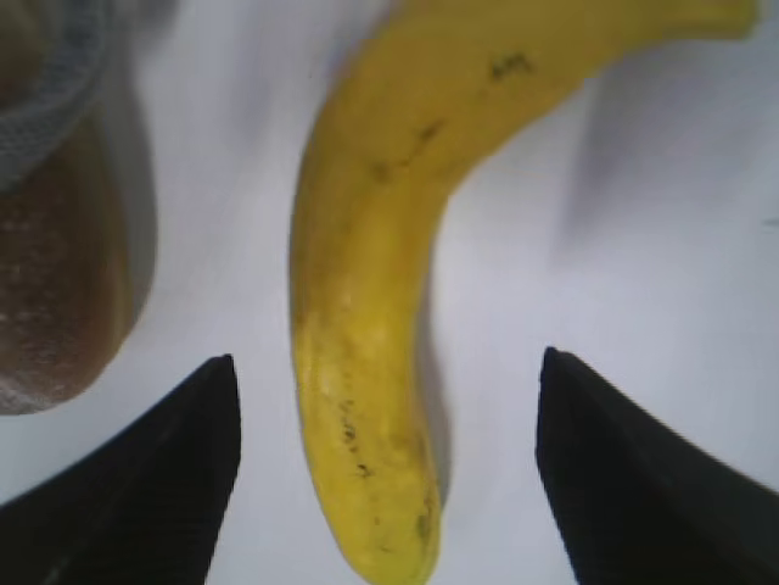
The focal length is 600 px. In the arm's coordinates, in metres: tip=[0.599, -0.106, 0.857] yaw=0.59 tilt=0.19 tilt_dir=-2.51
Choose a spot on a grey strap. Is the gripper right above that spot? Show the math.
Grey strap: pixel (37, 124)
Where the gripper would land: (404, 331)
Error right in the picture ≈ -0.079 m
Error up in the picture ≈ 0.048 m
Picture right, in the arm's axes = (cos(yaw), sin(yaw)) = (cos(0.59), sin(0.59)) = (0.831, 0.556)
Picture up, in the arm's axes = (-sin(yaw), cos(yaw)) = (-0.556, 0.831)
Move = error right × picture right + error up × picture up = -0.079 × (0.831, 0.556) + 0.048 × (-0.556, 0.831) = (-0.092, -0.004) m
New position = tip + move = (0.599, -0.106) + (-0.092, -0.004) = (0.507, -0.110) m
Length of the move = √((-0.092)² + (-0.004)²) = 0.092 m
Lined up (within 0.02 m)? 0.092 ≥ 0.02, so no
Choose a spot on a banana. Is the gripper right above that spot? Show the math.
Banana: pixel (453, 73)
Where the gripper would land: (404, 331)
Error right in the picture ≈ 0.009 m
Error up in the picture ≈ 0.060 m
Picture right, in the arm's axes = (cos(yaw), sin(yaw)) = (cos(0.59), sin(0.59)) = (0.831, 0.556)
Picture up, in the arm's axes = (-sin(yaw), cos(yaw)) = (-0.556, 0.831)
Move = error right × picture right + error up × picture up = 0.009 × (0.831, 0.556) + 0.060 × (-0.556, 0.831) = (-0.026, 0.055) m
New position = tip + move = (0.599, -0.106) + (-0.026, 0.055) = (0.573, -0.051) m
Length of the move = √((-0.026)² + 0.055²) = 0.061 m
Lined up (within 0.02 m)? 0.061 ≥ 0.02, so no
